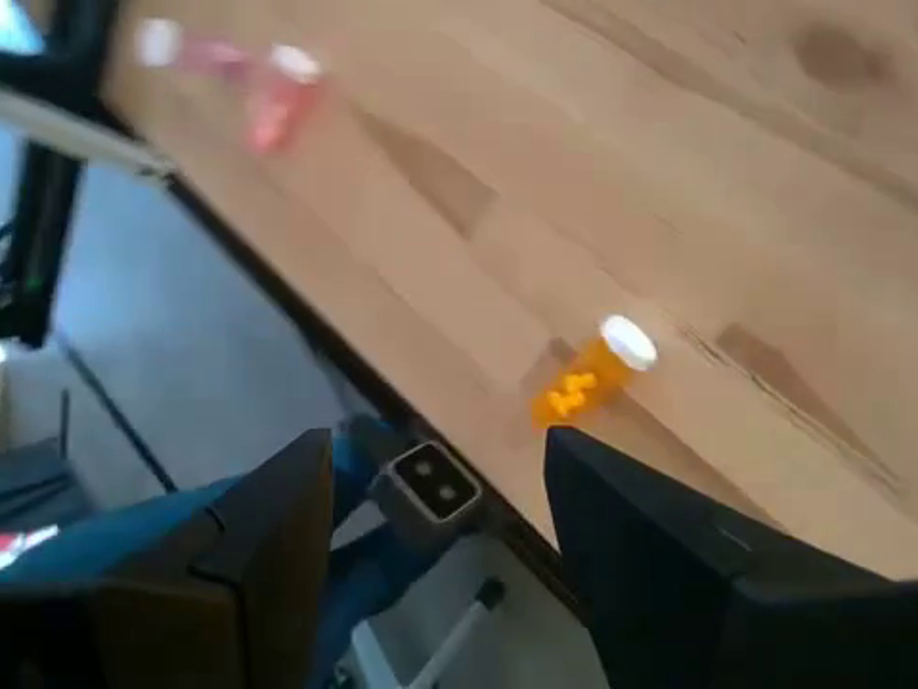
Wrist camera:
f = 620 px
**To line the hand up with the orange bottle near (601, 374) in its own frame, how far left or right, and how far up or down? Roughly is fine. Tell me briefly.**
It's 89 mm to the right and 60 mm down.

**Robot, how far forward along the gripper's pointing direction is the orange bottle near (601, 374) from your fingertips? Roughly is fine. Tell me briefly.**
Approx. 173 mm.

